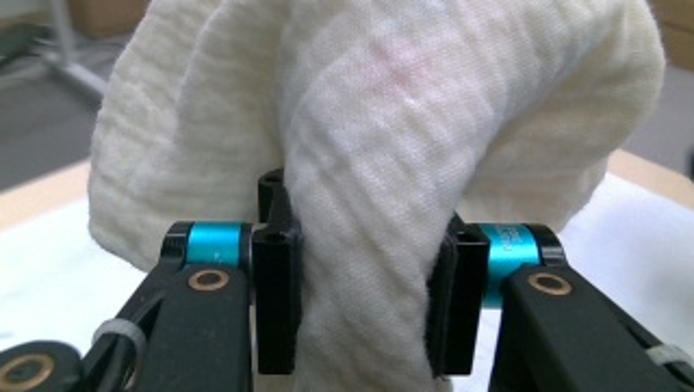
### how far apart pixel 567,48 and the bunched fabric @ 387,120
0.037 metres.

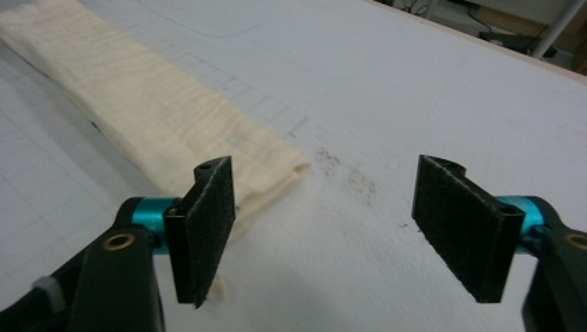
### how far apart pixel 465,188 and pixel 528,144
0.222 metres.

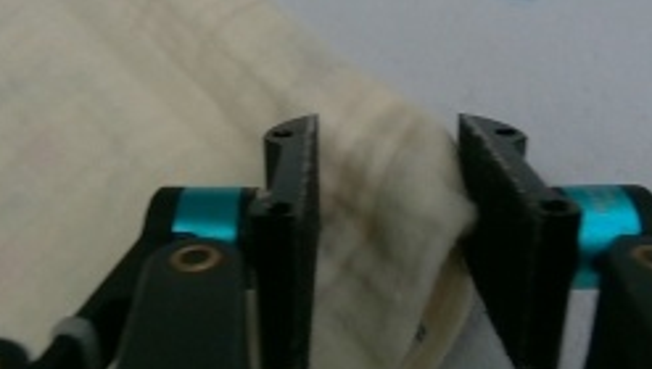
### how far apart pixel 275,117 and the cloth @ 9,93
0.069 metres.

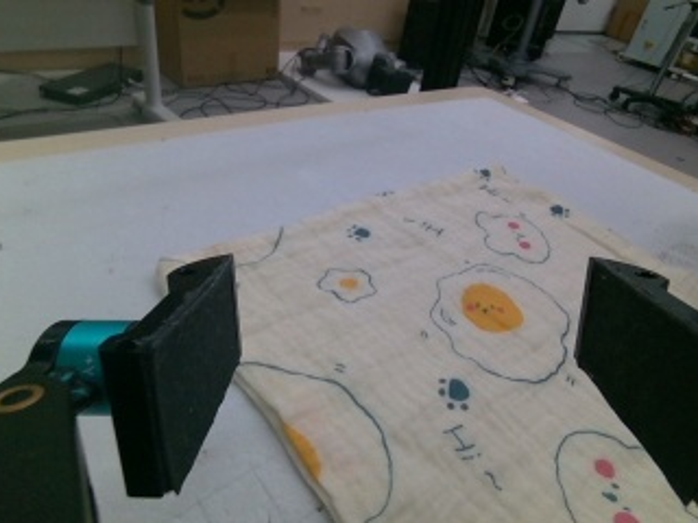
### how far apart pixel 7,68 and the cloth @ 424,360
2.510 metres.

